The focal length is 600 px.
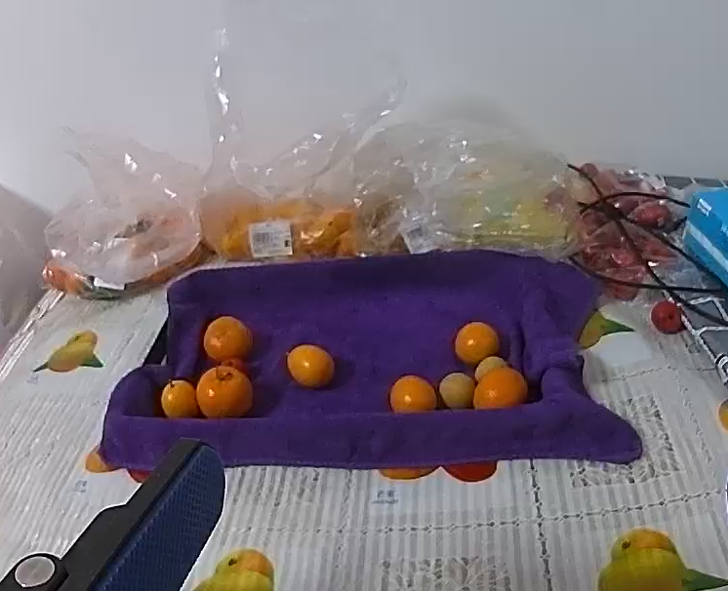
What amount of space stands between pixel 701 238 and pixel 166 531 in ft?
1.725

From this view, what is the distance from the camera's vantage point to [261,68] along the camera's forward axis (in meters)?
0.488

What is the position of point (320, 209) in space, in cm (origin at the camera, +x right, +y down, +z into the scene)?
(-4.7, -9.0, 62.9)

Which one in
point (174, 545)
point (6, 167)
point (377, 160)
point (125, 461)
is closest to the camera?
point (174, 545)

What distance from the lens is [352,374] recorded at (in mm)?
483

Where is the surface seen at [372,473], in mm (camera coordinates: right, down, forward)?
(3, 122, 402)

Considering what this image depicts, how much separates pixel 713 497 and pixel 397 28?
0.548 m

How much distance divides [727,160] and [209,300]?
62.7cm

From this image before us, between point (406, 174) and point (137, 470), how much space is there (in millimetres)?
345

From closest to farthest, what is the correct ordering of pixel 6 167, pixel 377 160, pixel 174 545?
pixel 174 545 < pixel 377 160 < pixel 6 167

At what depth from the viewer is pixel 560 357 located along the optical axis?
40.1 cm

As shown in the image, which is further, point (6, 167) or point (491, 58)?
point (6, 167)

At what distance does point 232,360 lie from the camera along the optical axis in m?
0.492

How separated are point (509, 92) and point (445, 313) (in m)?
0.283

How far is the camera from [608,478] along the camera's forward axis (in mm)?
357

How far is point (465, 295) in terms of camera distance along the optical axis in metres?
0.540

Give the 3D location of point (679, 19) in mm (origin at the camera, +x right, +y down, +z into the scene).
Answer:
(342, -312, 553)

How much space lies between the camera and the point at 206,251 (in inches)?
26.80

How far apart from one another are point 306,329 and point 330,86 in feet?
0.707

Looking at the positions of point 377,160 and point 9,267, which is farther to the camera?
point 9,267

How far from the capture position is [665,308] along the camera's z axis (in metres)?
0.459

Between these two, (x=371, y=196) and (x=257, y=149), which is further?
(x=371, y=196)

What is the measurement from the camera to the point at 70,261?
62.1cm
